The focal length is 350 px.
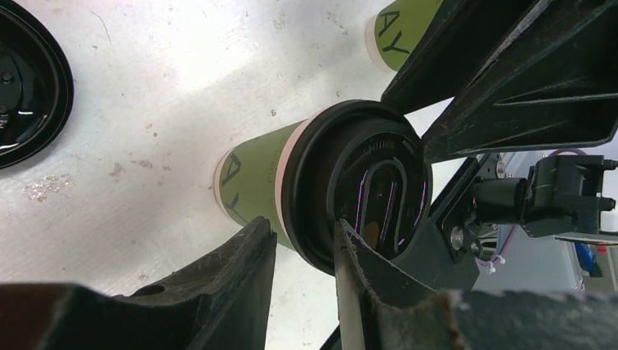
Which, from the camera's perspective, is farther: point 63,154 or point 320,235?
point 63,154

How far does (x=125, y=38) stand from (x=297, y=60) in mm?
135

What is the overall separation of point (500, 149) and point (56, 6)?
246 mm

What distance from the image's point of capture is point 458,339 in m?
0.030

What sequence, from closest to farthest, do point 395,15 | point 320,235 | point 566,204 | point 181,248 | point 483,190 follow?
point 320,235
point 181,248
point 395,15
point 566,204
point 483,190

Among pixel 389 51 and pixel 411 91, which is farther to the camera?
pixel 389 51

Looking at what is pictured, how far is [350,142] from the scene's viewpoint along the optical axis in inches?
5.97

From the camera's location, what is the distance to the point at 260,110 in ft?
0.921

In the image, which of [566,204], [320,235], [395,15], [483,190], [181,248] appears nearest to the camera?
[320,235]

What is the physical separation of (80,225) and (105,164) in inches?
1.46

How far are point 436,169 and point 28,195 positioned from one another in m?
0.399

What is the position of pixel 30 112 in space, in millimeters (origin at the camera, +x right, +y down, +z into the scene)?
(-143, -32, 183)

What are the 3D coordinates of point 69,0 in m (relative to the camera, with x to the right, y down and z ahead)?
(-0.137, -0.100, 0.204)

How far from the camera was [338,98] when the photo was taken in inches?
13.24

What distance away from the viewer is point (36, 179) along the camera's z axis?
0.622ft

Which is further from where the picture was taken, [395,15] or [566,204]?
[566,204]

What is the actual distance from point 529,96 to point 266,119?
7.36 inches

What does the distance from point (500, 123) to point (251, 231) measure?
11.5 cm

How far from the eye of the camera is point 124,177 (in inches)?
8.53

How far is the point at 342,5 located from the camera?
1.135ft

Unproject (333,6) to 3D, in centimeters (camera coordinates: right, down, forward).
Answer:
(2.4, -16.0, 33.8)

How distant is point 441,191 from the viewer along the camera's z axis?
0.445 metres

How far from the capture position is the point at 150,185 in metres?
0.226
